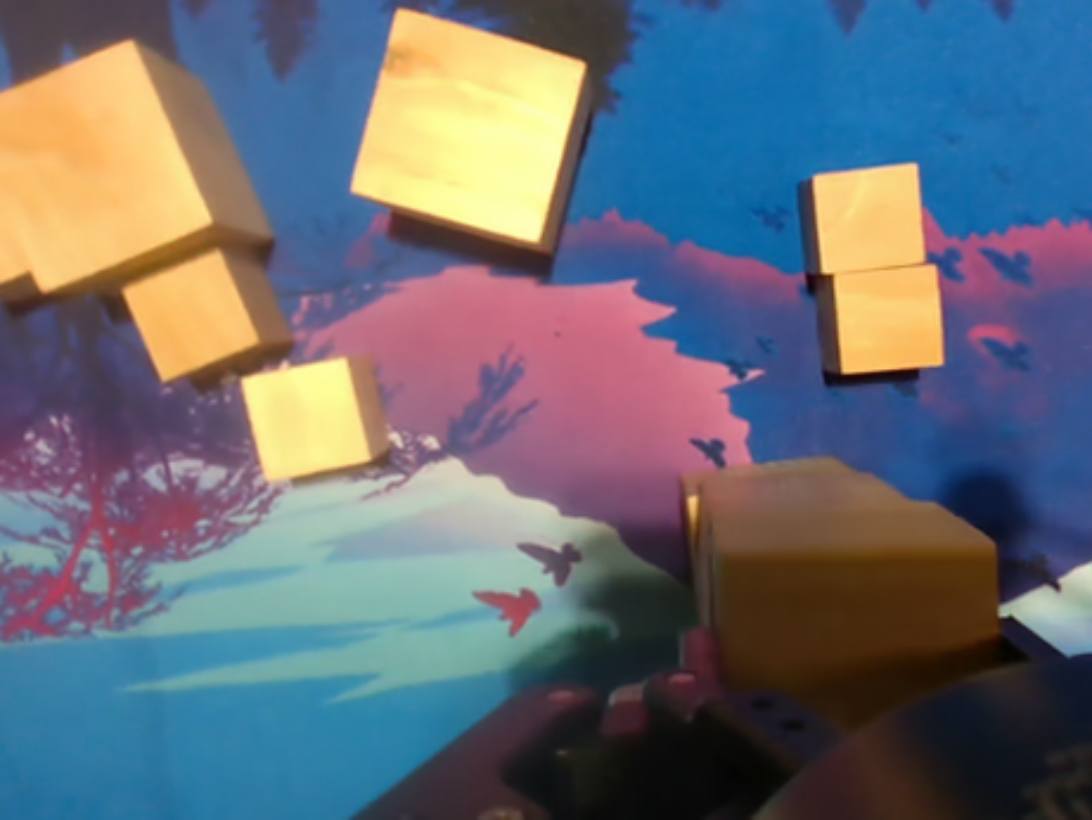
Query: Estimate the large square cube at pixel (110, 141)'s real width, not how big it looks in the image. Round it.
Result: 6 cm.
